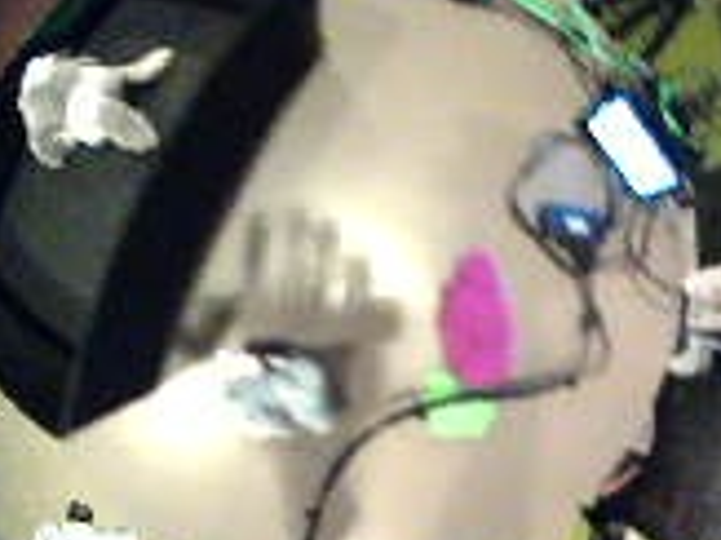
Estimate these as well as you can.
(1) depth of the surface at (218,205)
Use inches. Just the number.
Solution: 11.9
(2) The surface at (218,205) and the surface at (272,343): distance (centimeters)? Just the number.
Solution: 13.5
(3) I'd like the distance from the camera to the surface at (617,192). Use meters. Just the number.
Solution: 0.338
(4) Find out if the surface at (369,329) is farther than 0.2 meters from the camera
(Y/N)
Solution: Y
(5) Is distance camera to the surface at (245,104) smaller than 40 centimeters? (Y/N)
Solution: Y
